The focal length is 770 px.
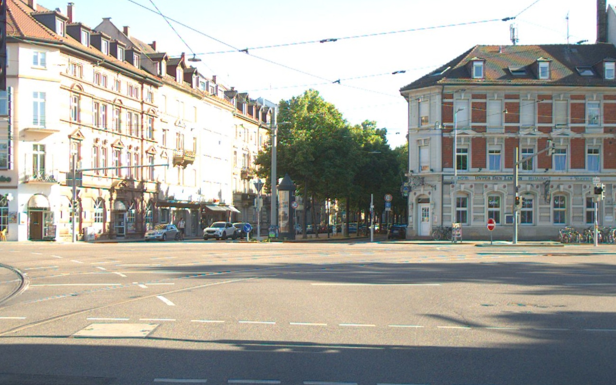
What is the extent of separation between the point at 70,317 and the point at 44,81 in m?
50.8

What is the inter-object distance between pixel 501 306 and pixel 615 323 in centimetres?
214

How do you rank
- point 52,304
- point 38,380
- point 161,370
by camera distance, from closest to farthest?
point 38,380
point 161,370
point 52,304

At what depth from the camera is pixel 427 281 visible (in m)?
17.9

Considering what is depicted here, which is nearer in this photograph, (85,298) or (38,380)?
(38,380)

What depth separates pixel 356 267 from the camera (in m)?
21.9

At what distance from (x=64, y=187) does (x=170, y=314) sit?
51.0 meters

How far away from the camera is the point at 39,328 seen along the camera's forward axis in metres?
9.59

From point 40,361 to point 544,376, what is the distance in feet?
16.3

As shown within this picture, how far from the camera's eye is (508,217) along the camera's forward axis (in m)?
58.4

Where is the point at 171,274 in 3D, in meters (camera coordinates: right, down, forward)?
(-3.37, 1.93, 18.70)

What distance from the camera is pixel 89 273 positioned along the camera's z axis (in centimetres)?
1885

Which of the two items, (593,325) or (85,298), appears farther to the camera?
(85,298)

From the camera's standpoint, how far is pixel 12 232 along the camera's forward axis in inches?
2219

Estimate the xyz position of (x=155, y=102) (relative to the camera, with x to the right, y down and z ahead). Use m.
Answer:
(-15.07, -8.39, 75.43)

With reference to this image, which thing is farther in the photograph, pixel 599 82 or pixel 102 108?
pixel 102 108

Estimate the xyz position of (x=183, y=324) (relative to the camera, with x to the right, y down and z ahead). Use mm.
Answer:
(-1671, 1692, 10209)

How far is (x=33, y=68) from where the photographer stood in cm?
5719

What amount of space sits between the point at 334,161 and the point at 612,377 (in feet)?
202

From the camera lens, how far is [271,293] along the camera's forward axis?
47.5 ft

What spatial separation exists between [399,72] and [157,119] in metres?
56.3

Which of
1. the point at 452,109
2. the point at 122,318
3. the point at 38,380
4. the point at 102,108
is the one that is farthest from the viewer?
the point at 102,108

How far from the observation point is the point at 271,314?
11.5m
